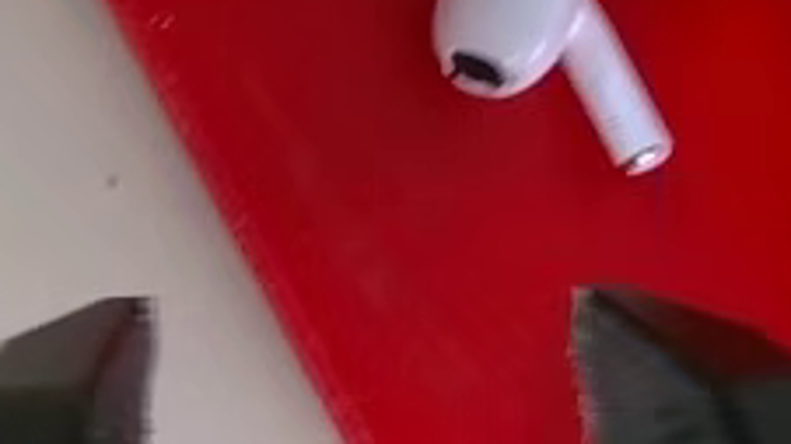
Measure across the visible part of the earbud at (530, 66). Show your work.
True span ≈ 2.2 cm
Opposite edges: (476, 95), (610, 25)
Span in the image = √((610 - 476)² + (95 - 25)²) = 151 px
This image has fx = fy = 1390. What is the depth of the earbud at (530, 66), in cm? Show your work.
Distance = focal length × true span / span in the image = 1390 × 2.2 / 151 = 20.3 cm
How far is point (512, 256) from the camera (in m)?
0.198
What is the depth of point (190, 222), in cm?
19.1
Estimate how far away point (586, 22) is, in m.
0.196
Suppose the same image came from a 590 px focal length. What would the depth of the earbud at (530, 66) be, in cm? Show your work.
Distance = focal length × true span / span in the image = 590 × 2.2 / 151 = 8.6 cm
